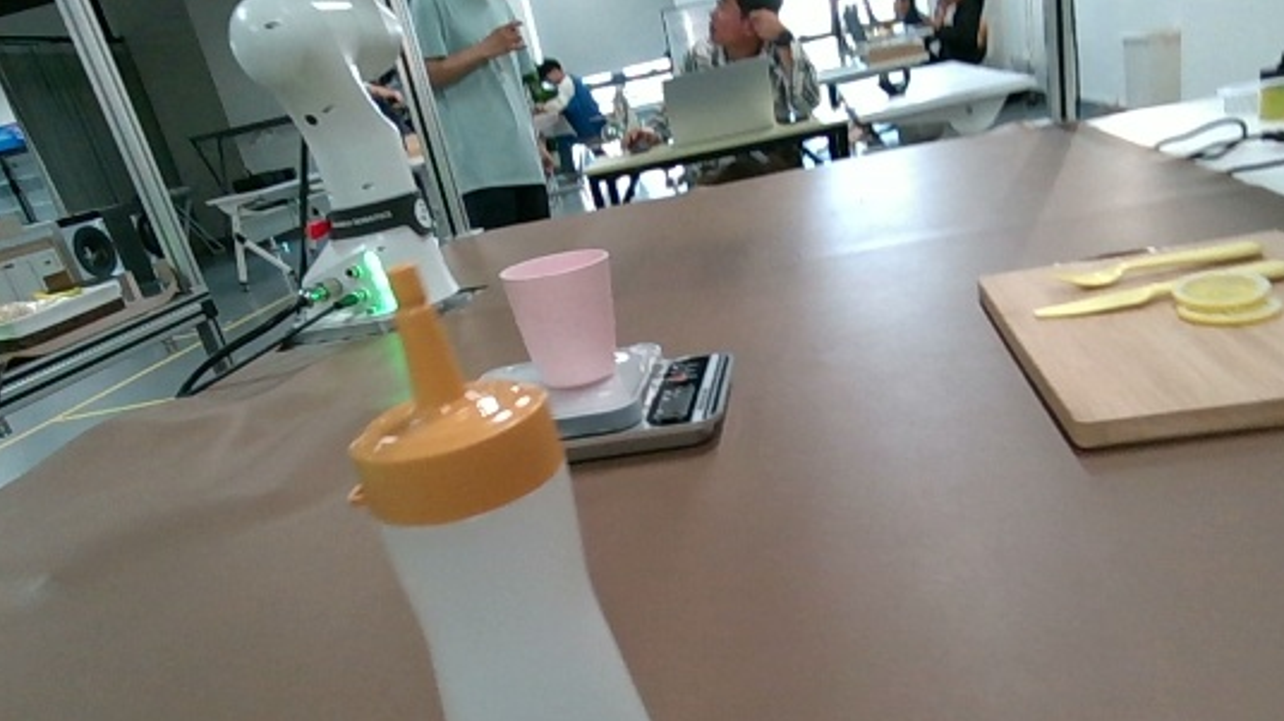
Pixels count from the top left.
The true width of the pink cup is 6.4 centimeters.
